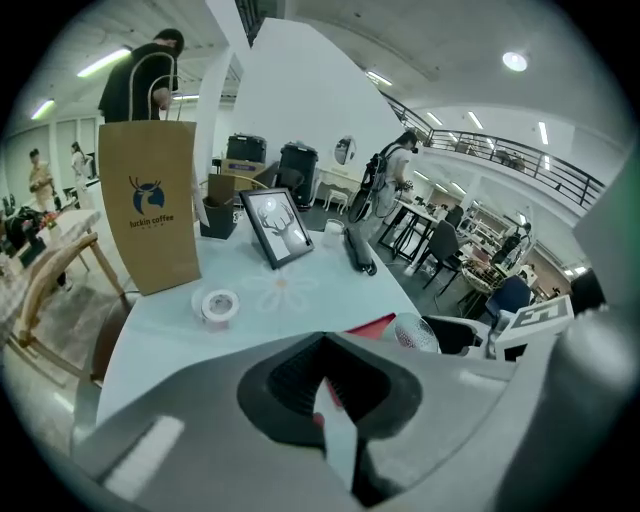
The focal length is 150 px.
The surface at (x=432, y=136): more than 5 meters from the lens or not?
no
